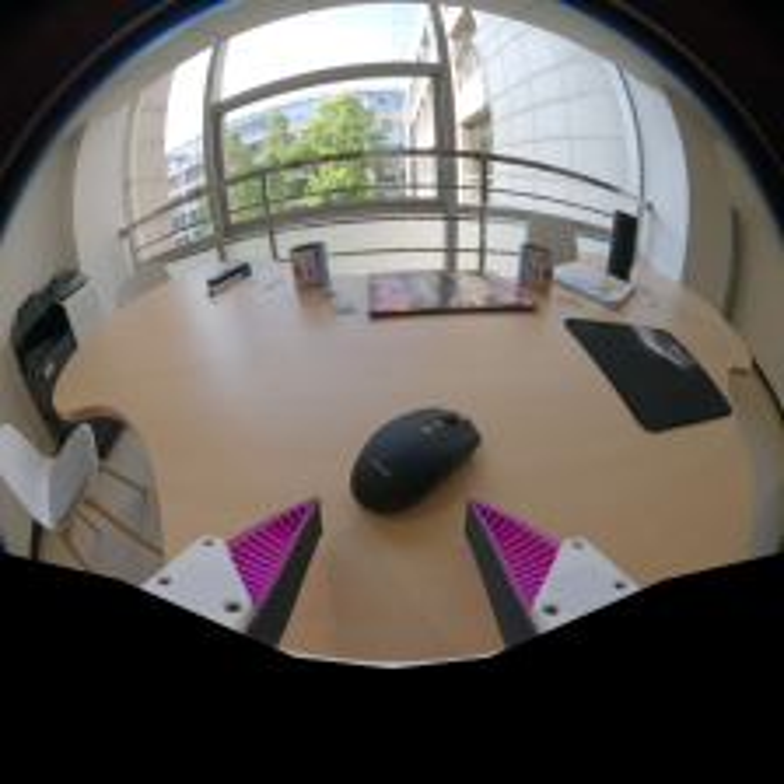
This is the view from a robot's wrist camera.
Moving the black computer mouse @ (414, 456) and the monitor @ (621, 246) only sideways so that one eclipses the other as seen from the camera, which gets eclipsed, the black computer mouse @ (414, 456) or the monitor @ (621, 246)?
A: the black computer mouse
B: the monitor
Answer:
B: the monitor
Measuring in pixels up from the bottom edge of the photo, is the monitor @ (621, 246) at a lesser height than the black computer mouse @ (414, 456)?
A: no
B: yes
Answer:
A: no
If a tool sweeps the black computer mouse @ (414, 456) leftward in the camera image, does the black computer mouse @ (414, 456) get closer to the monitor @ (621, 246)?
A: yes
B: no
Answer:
B: no
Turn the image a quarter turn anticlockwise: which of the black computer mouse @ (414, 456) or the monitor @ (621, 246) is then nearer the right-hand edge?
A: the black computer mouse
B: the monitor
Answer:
A: the black computer mouse
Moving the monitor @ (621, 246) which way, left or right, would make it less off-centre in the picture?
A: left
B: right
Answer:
A: left
